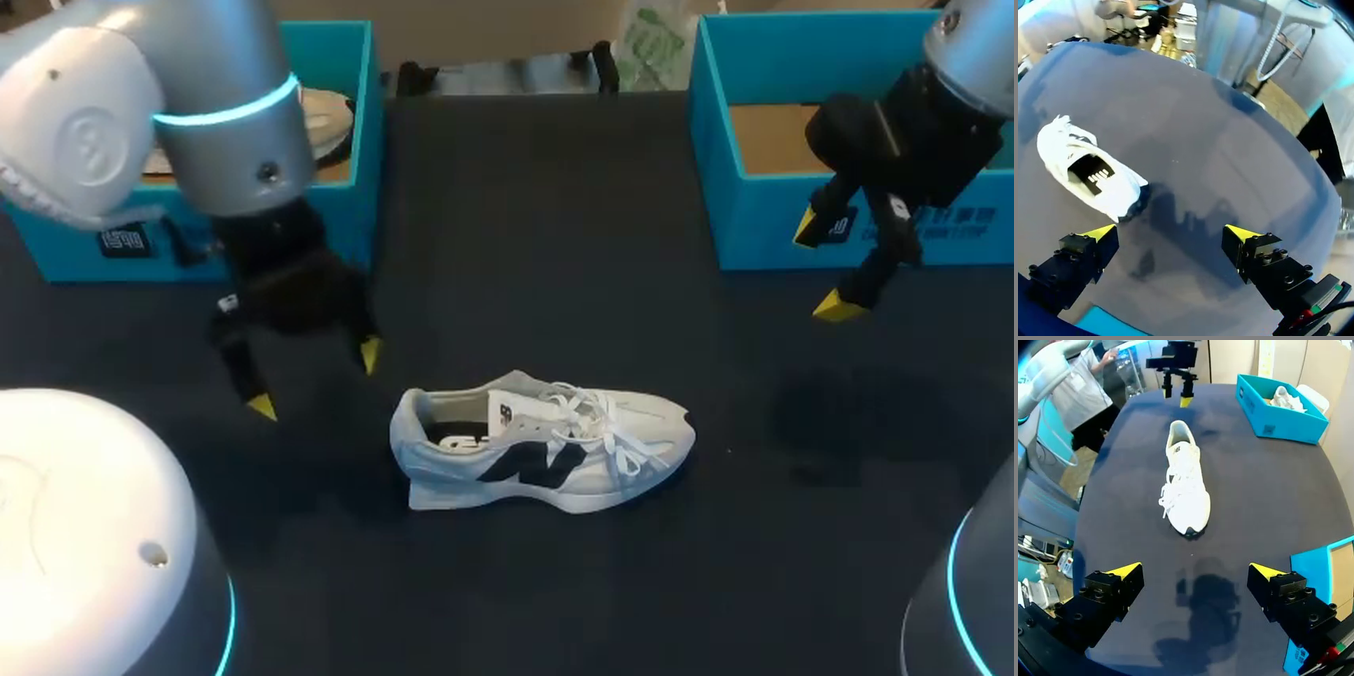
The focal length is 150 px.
1. Can you tell how far the spot at x=1287, y=110 is from the camera?
Roughly 1.495 m from the viewpoint.
2. Need depth of the sneaker at x=1091, y=177 from the camera.
The depth is 0.208 m.
3. What is the depth value of the spot at x=1178, y=195?
The camera is 0.262 m from the spot at x=1178, y=195.
4. Which is the more distant of the spot at x=1221, y=274 and the spot at x=1281, y=181?
That would be the spot at x=1281, y=181.
5. How much more depth does the spot at x=1142, y=73 have than the spot at x=1132, y=279?
The spot at x=1142, y=73 sits 0.129 m further back.
6. Depth of the spot at x=1094, y=116 from the viewer?
About 0.282 m from the camera.
